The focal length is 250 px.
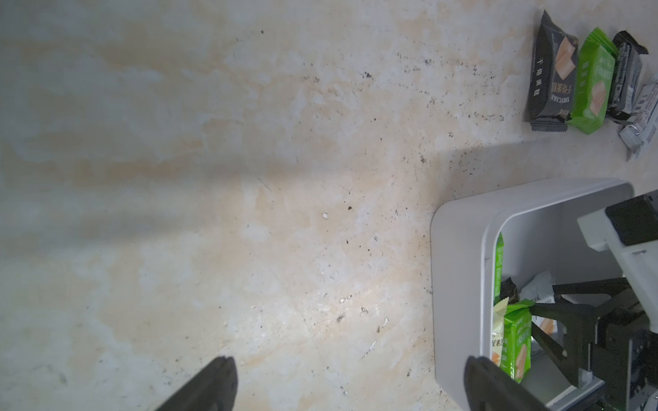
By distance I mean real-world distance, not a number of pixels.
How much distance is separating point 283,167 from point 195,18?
0.083 meters

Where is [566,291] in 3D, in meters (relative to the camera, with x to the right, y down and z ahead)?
(0.247, 0.084, 0.245)

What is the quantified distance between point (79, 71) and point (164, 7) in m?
0.049

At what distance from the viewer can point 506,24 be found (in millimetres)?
209

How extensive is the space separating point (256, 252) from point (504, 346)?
0.234m

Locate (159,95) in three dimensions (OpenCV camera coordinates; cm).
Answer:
(-8.7, -5.3, 13.5)

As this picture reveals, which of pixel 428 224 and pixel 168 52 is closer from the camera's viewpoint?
pixel 168 52

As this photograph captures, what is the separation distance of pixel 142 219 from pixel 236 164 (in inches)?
2.24

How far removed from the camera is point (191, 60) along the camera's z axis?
137mm

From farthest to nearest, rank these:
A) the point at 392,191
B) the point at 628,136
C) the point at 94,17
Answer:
1. the point at 628,136
2. the point at 392,191
3. the point at 94,17

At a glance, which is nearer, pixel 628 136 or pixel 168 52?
pixel 168 52

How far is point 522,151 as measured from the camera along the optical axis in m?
0.238

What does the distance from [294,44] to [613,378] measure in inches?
12.11

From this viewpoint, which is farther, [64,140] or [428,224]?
[428,224]

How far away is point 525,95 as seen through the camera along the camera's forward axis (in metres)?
0.229

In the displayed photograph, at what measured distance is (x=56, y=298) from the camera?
131 millimetres

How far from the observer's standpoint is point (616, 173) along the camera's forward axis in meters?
0.306

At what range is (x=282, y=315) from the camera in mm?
174

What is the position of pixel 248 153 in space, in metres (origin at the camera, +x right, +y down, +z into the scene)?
(-0.048, -0.029, 0.153)

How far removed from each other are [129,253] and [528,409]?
7.09 inches

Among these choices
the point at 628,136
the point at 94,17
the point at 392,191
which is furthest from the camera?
the point at 628,136

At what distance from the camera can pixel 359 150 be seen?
0.177m

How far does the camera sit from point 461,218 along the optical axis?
0.183 meters
